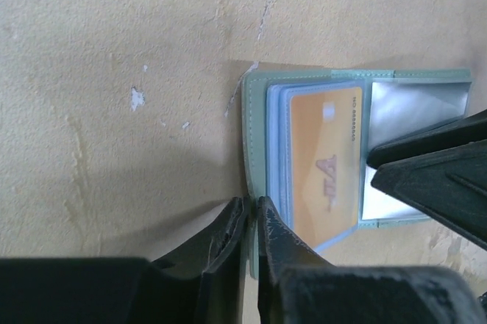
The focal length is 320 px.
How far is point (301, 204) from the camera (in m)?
0.170
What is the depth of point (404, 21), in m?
0.200
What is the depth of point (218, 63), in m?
0.140
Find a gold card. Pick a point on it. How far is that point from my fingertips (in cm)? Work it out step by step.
Where the fingertips would meet: pixel (253, 204), depth ≈ 14.8 cm
Gold card: pixel (326, 112), depth ≈ 16.7 cm
Forward = object depth - fingertip depth = 16.7 - 14.8 = 1.9 cm
Right of the fingertips ≈ 3.8 cm
Down from the fingertips ≈ -4.5 cm
Distance = √(forward² + right² + down²) = √(1.9² + 3.8² + (-4.5)²) = 6.2 cm
